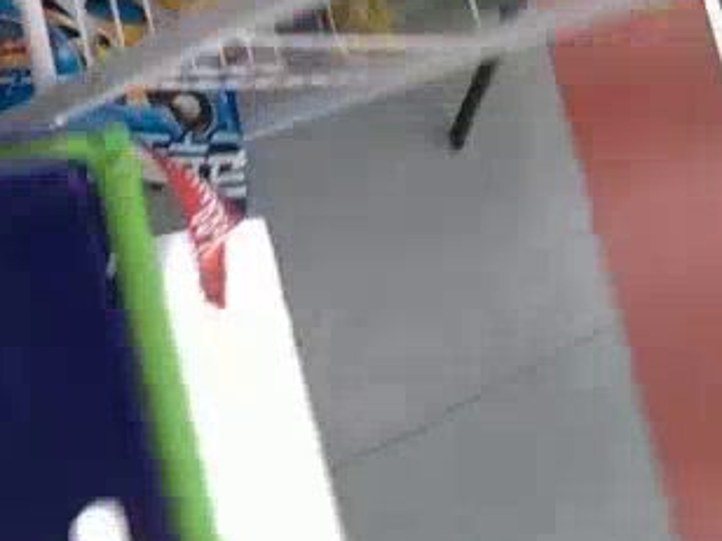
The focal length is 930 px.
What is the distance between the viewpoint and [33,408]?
0.35 meters

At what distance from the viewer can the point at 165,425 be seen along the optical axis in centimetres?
30.8

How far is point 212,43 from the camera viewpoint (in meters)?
0.37

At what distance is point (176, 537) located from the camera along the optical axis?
30.7cm

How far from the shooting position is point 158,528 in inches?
12.28

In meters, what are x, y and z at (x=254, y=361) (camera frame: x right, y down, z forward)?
(-0.086, 0.072, 0.746)

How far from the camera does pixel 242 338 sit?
2.431 feet

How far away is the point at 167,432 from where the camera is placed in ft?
1.01

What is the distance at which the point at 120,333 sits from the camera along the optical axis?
313mm

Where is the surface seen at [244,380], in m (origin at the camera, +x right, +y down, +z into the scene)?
(-0.092, 0.085, 0.733)

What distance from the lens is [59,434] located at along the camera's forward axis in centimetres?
34.0
